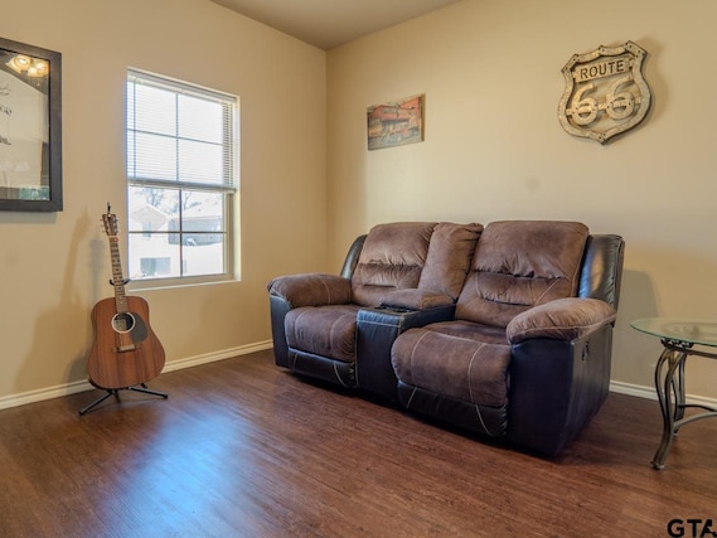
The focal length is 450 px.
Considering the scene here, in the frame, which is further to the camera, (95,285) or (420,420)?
(95,285)

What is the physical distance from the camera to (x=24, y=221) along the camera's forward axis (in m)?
2.57

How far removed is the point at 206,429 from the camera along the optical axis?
2.27 meters

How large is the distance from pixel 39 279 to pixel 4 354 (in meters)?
0.45

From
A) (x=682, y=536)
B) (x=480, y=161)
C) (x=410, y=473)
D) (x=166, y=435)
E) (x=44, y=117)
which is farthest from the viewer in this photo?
(x=480, y=161)

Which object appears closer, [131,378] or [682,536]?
[682,536]

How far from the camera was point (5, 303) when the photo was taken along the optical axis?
2531mm

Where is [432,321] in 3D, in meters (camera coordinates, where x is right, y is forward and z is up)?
(0.43, 2.62, -0.31)

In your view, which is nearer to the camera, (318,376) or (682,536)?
(682,536)

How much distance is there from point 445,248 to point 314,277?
940 millimetres

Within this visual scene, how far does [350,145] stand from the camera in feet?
13.6

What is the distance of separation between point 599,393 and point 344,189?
2.72m

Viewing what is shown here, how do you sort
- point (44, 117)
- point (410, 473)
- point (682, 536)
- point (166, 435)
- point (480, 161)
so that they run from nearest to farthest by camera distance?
point (682, 536) → point (410, 473) → point (166, 435) → point (44, 117) → point (480, 161)

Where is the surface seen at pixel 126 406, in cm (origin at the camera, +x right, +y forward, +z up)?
(-130, 256, -77)

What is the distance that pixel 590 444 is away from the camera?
6.86ft

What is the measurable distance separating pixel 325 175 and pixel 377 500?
3.23 m

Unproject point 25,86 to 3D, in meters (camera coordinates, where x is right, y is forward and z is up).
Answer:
(-1.84, 2.53, 1.01)

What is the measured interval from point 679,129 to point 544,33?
105 centimetres

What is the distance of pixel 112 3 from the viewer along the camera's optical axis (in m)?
2.85

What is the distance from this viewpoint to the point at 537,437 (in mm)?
1929

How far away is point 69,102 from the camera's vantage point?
2704 millimetres

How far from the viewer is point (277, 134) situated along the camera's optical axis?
388 centimetres

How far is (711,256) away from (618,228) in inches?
19.2
